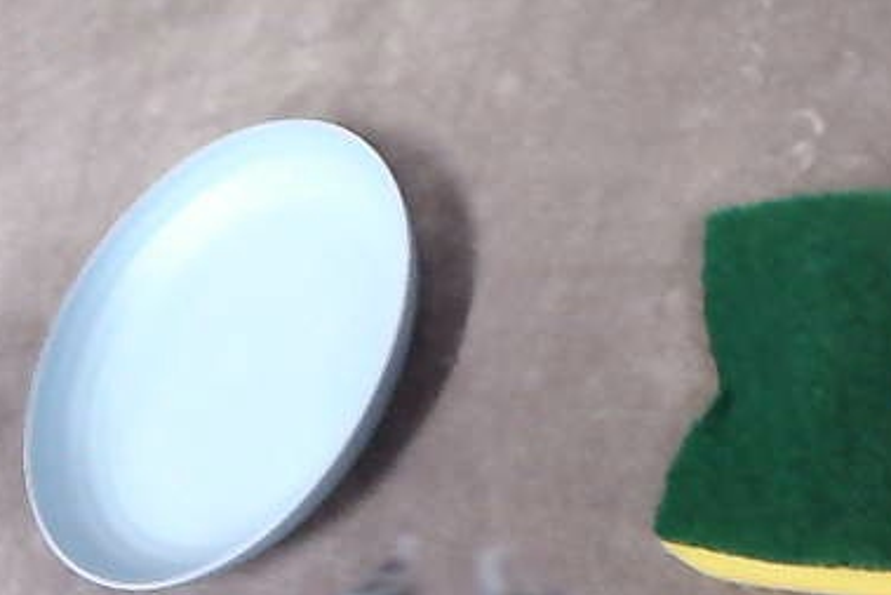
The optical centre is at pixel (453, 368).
Question: Please determine the vector pointing from the gripper's fingertips to the sponge, with components in centimetres along the camera axes (x right, y down, z forward).
Answer: (8.4, 0.3, 12.1)

